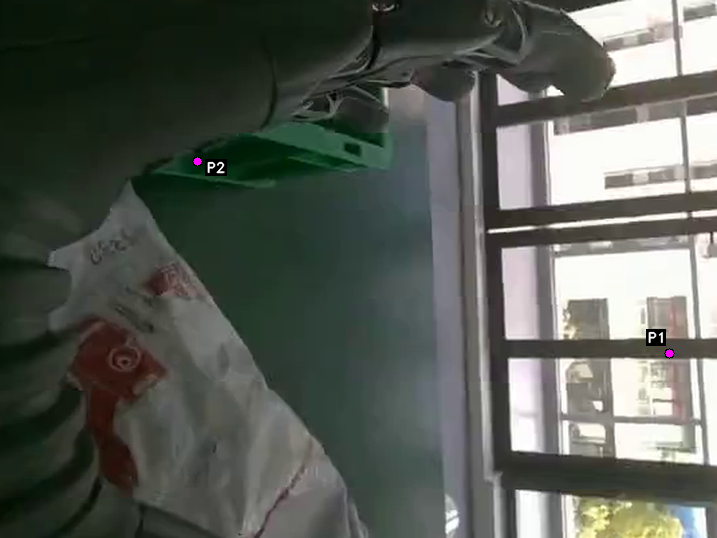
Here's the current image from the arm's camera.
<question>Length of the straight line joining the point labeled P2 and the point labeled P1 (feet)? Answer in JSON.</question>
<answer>{"value_ft": 8.1}</answer>
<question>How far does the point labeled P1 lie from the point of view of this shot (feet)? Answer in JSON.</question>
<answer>{"value_ft": 7.6}</answer>
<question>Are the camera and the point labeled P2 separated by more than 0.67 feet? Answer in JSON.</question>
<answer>{"value": true}</answer>
